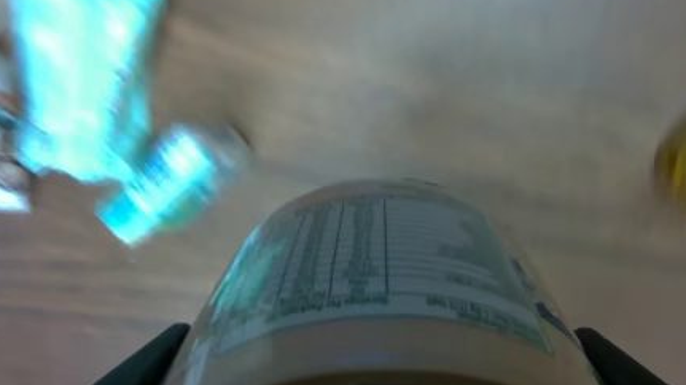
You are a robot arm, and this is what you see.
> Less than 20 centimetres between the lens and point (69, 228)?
No.
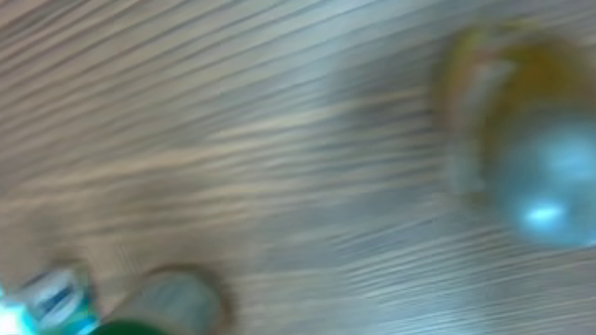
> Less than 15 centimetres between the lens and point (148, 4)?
No.
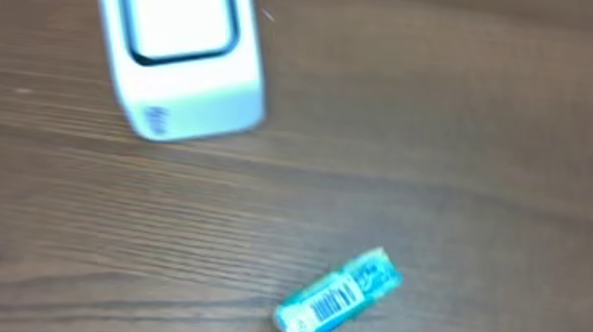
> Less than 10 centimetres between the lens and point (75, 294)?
No.
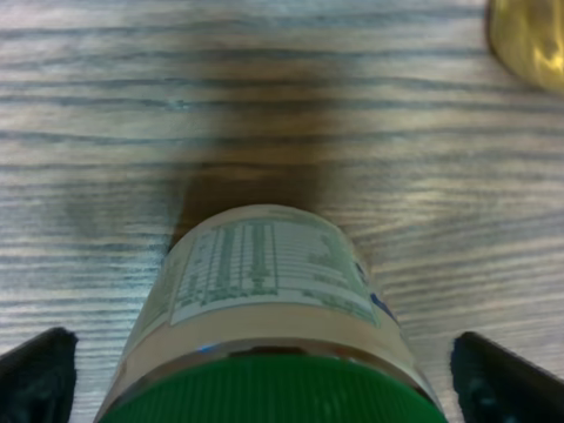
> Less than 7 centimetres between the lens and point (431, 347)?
No.
